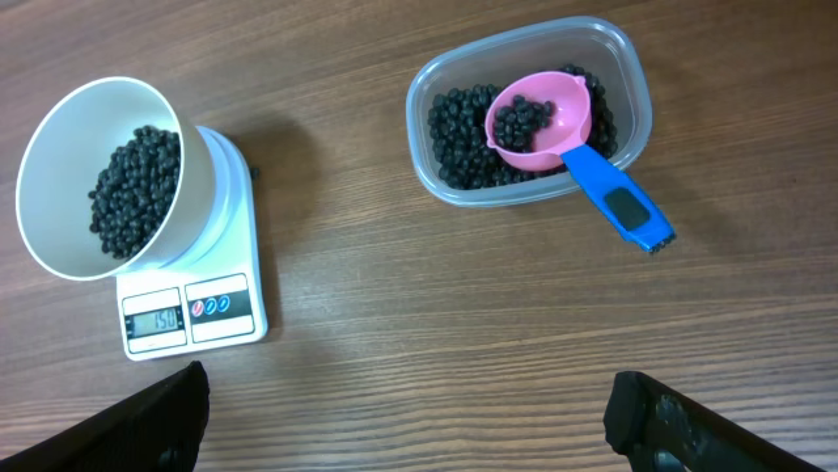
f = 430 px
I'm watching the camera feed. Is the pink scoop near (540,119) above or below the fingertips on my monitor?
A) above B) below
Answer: A) above
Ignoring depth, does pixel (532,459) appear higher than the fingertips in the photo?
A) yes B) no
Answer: B) no
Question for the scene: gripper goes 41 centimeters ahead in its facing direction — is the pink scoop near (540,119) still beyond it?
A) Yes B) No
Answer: B) No
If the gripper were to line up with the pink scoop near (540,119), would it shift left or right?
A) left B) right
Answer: B) right
